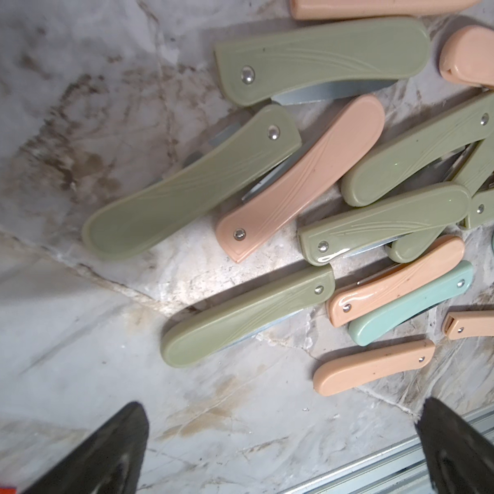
Suppose two copies of the sage-green fruit knife at 347,59 slid sideways at the same speed in opposite directions. Which way, right or left, is the one that exits the photo last going? -> left
Which is safer from a crop that removes the bottom part of the photo, the sage-green fruit knife at 347,59 or the sage green knife at 133,223? -> the sage-green fruit knife
If the arm slides the sage-green fruit knife at 347,59 to the right in the image, does that move it toward or away from the sage green knife at 133,223? -> away from
